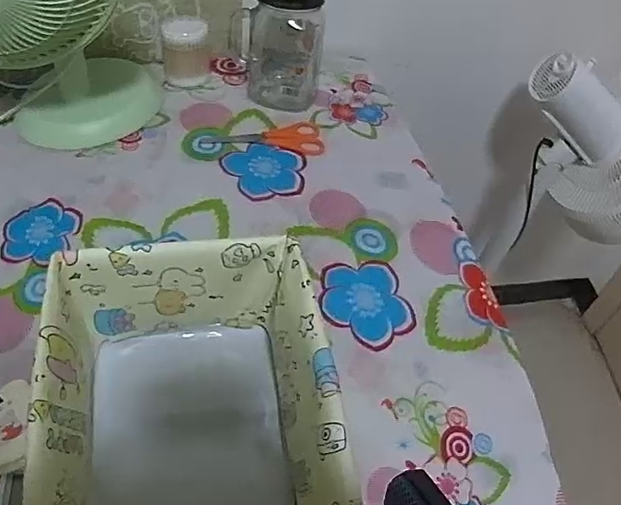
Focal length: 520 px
I'd like the distance from the camera to point (262, 114).
(a) 40.4 cm
(b) 57.1 cm
(c) 80.9 cm
(d) 114.5 cm
Answer:
b
What depth would a depth sensor at the camera report for point (296, 88)?
(a) 55.2 cm
(b) 33.8 cm
(c) 20.8 cm
Answer:
a
how far away is point (539, 172) from the camera in this shot
(a) 74.5 cm
(b) 128.8 cm
Answer:
a
